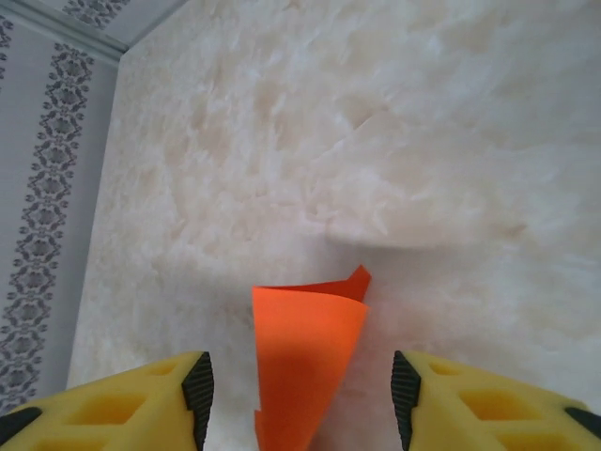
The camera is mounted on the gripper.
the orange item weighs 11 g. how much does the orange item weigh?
the orange item weighs 11 g.
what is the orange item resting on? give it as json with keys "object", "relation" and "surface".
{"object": "orange paper", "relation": "on", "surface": "cream marbled surface"}
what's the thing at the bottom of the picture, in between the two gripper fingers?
a folded piece of orange paper
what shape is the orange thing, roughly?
curled, narrowing toward the bottom
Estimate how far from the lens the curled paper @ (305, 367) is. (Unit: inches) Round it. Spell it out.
Nine inches.
